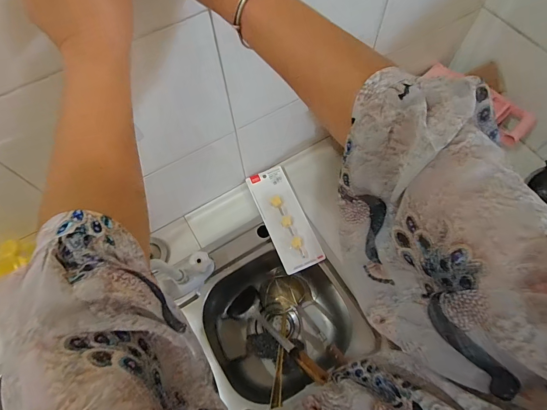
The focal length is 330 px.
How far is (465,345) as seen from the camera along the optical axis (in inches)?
8.93

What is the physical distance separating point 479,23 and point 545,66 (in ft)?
0.580

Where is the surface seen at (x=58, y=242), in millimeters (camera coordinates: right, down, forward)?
(-141, 25, 216)

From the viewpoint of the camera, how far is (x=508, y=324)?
0.656 feet

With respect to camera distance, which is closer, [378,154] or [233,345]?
[378,154]

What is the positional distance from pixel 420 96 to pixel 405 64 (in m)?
0.803

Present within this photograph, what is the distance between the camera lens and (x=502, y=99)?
77.7cm

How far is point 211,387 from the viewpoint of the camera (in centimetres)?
25.0

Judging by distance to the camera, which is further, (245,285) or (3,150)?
(245,285)

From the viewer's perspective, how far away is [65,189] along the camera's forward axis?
24.8 centimetres

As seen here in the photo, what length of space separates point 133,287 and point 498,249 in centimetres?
23.7

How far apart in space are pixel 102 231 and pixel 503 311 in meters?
0.266

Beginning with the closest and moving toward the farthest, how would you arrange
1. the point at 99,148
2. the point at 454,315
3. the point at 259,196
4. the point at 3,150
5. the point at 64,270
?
1. the point at 64,270
2. the point at 454,315
3. the point at 99,148
4. the point at 3,150
5. the point at 259,196

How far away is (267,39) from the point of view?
11.83 inches

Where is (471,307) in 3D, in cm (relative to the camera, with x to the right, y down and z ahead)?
(13.2, 6.8, 22.4)

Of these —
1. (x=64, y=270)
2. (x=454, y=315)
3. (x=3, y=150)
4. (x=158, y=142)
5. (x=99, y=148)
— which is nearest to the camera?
(x=64, y=270)

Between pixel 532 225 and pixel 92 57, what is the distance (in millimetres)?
347

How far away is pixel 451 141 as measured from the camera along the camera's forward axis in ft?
0.823

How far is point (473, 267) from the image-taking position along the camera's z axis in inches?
8.77

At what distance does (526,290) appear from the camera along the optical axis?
0.661ft

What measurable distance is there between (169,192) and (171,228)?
86mm

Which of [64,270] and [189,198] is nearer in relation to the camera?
[64,270]

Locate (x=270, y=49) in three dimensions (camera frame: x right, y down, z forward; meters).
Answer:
(-0.003, -0.143, 0.304)
